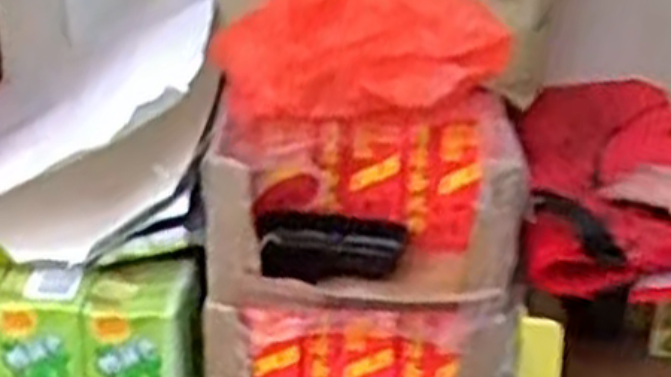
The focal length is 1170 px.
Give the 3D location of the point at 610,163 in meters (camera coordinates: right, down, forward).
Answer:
(0.203, -0.019, 0.865)

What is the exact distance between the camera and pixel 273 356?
0.832 metres

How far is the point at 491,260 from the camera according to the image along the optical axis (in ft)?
2.654

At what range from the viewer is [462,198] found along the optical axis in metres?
0.851

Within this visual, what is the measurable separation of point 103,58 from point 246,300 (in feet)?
1.013

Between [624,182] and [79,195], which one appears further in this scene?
[624,182]

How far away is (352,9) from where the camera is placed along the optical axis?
851mm

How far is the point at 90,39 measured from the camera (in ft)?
3.449

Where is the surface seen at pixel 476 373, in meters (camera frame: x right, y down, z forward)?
(0.100, 0.131, 0.822)

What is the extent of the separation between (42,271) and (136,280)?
2.62 inches

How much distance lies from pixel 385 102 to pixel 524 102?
0.475ft

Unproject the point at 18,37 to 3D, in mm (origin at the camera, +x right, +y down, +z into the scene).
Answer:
(-288, -137, 1074)

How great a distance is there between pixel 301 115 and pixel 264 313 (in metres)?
0.141

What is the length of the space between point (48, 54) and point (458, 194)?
428mm

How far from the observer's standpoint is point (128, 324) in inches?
31.61

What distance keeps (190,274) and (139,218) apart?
5.3cm

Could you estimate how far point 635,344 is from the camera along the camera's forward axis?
0.874 metres

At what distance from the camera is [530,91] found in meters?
0.897

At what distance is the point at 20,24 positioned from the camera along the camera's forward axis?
3.501 ft
